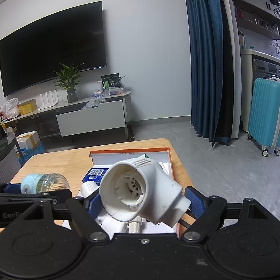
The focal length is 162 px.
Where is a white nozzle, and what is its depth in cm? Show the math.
Position in the image: (140, 191)
Opposite edges: (99, 186), (182, 194)
Apparent size = √((182 - 99)² + (194 - 186)²) = 83 px
True size ≈ 5.9 cm
Distance from the camera = focal length × true size / apparent size = 162 × 5.9 / 83 = 11.5 cm
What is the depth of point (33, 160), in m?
0.528
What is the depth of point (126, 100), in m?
1.357
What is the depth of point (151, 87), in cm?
161.3
